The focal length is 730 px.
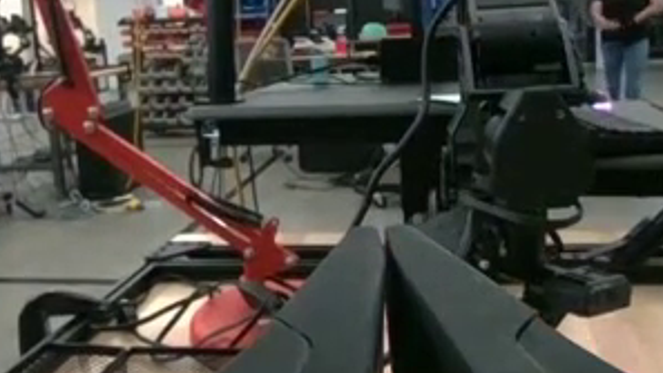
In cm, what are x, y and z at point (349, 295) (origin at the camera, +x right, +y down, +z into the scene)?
(0.2, 1.2, 8.1)

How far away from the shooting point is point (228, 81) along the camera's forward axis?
116.6cm

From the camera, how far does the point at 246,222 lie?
0.696 metres

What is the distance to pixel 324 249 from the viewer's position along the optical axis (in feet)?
2.726

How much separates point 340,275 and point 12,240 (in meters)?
3.313

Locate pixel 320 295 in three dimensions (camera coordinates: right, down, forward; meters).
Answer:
(-0.001, 0.012, 0.081)

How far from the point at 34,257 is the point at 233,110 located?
201.7 cm

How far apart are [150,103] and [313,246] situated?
11.294ft

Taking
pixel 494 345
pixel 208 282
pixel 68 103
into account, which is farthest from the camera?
pixel 208 282

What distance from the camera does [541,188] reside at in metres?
0.419

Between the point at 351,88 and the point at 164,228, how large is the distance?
197.6cm

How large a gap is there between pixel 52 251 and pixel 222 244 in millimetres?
2284

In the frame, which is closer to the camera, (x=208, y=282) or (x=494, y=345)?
(x=494, y=345)

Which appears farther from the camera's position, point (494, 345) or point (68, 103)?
point (68, 103)

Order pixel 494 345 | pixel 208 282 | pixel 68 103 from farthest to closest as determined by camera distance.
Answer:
pixel 208 282, pixel 68 103, pixel 494 345

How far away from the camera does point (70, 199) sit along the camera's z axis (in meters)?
3.586

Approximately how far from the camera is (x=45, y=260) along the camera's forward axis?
283.5 cm

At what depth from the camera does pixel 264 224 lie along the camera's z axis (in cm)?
70.1

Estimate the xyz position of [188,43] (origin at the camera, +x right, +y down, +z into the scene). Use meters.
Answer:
(-0.810, -0.809, 4.024)

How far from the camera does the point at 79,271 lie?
106.70 inches

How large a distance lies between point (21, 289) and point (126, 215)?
0.741 metres

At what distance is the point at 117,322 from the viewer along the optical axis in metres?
0.684
